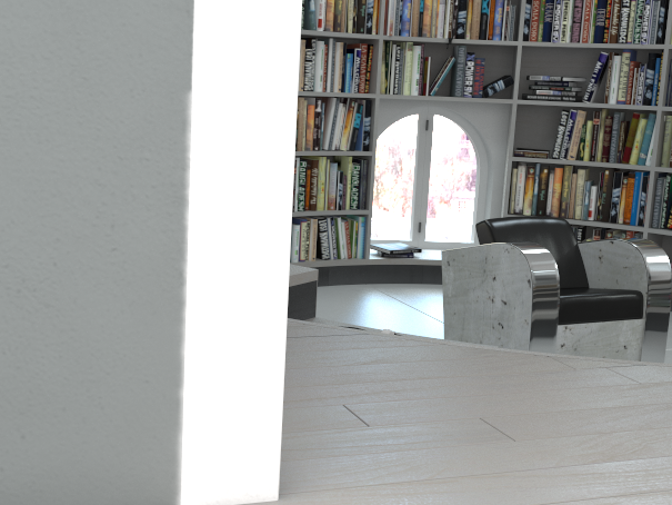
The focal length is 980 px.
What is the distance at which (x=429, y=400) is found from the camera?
2101 mm

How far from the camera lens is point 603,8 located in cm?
649

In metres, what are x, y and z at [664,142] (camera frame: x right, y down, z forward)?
(2.07, -0.69, 6.44)

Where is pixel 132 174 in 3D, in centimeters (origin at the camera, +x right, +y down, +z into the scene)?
(-29, -11, 137)

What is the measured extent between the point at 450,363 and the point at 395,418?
1.50 feet

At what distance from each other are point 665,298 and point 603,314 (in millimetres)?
356

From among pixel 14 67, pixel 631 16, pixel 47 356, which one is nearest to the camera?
pixel 14 67

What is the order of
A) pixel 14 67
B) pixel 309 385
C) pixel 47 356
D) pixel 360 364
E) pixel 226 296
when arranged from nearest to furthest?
1. pixel 14 67
2. pixel 47 356
3. pixel 226 296
4. pixel 309 385
5. pixel 360 364

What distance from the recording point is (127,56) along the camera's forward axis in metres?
1.34

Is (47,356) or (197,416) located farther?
(197,416)

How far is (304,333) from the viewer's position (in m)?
2.60

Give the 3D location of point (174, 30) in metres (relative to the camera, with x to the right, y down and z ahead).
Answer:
(-0.22, -0.31, 1.36)

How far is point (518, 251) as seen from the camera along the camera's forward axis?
449 cm

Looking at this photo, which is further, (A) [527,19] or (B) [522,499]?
(A) [527,19]

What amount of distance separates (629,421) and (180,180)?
114 cm

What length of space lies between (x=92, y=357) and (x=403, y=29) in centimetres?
547

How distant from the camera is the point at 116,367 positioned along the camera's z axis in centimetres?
141

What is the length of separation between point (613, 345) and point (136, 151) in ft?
12.2

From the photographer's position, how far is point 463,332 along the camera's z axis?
192 inches

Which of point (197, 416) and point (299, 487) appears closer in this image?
point (197, 416)

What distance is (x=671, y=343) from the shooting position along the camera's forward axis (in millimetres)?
5634

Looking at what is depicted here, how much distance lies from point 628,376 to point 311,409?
83cm

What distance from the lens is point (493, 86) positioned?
6723mm
